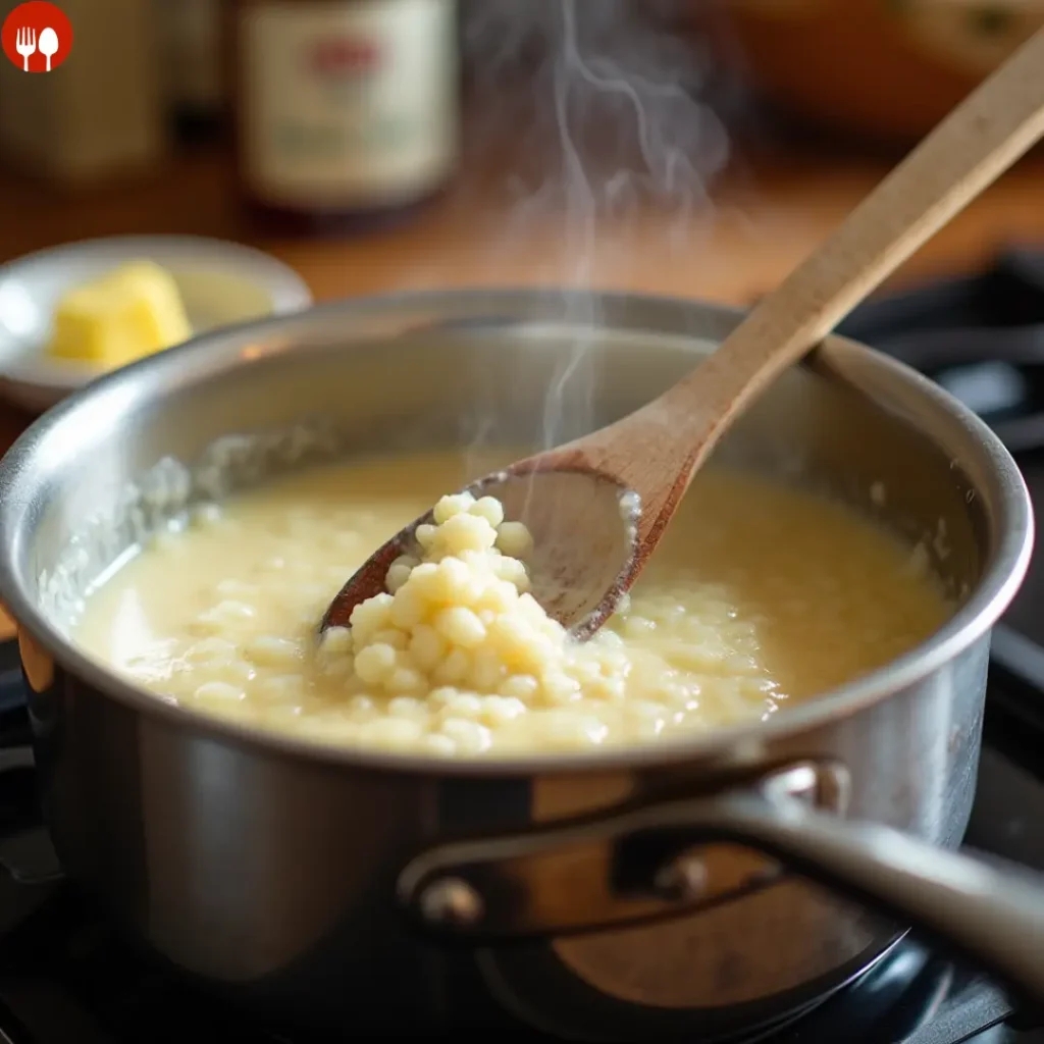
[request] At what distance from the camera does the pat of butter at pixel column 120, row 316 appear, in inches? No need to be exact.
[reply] 26 inches.
